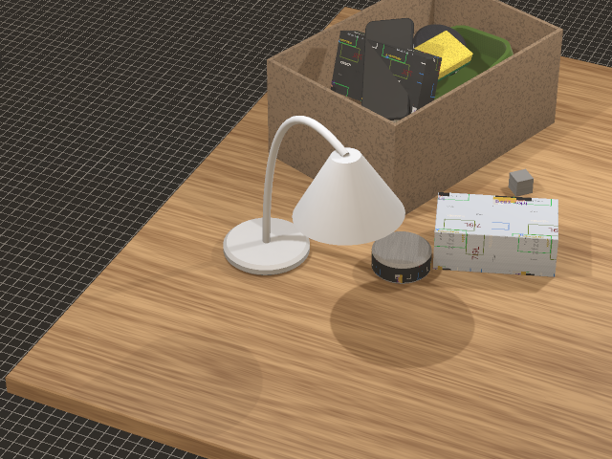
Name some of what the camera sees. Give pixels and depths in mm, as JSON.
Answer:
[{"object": "can", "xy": [402, 257], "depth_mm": 2575}, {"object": "box", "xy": [496, 234], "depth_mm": 2564}]

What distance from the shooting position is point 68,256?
151.58 inches

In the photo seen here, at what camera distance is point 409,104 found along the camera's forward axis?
2693mm

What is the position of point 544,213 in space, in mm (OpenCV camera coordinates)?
(338, -22, 2604)

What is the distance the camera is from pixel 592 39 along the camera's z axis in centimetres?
456.1

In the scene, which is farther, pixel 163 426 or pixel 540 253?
pixel 540 253

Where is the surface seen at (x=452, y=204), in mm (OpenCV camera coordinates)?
(209, -36, 2624)

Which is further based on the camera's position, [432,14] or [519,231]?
[432,14]

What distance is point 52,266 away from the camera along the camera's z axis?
12.545ft

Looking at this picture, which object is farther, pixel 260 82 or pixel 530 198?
pixel 260 82

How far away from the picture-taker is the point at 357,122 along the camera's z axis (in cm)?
265.7

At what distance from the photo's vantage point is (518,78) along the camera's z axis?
2784 millimetres

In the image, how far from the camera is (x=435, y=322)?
8.248 ft

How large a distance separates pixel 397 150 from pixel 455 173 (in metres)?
0.171

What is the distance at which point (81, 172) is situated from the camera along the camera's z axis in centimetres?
410.0

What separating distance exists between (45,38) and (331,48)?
1876 mm

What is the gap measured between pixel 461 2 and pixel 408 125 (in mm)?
398

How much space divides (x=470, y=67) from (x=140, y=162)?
4.567 feet
